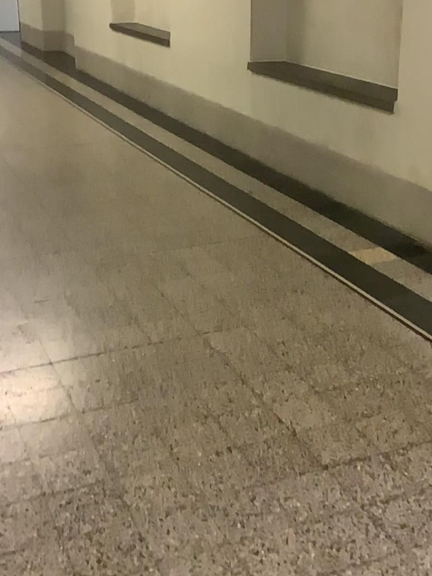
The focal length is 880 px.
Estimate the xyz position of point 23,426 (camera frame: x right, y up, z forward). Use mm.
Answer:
(-619, -441, 2915)

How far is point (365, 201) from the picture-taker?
4.97 meters

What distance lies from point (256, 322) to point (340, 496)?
3.94 feet

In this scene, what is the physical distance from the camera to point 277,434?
287 centimetres

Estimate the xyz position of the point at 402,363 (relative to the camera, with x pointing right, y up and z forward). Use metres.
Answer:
(0.69, -0.28, 3.32)

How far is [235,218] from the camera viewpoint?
498 centimetres

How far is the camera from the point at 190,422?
2.94 m

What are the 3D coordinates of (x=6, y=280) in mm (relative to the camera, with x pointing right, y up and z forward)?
(-958, 36, 4079)

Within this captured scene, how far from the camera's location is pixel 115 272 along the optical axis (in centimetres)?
417

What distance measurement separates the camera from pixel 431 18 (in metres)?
4.23

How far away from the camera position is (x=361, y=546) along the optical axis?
7.79 feet

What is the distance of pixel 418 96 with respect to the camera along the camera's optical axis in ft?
14.7

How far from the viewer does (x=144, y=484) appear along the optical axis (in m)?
2.63
